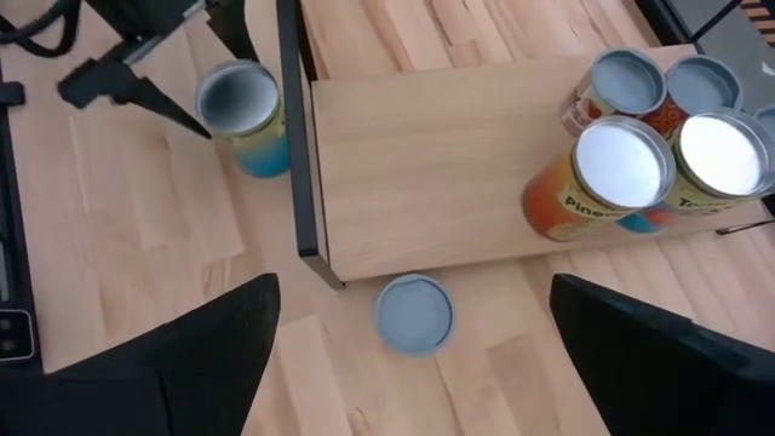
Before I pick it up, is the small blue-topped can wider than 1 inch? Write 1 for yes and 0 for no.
1
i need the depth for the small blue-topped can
I'd estimate 12.8 inches.
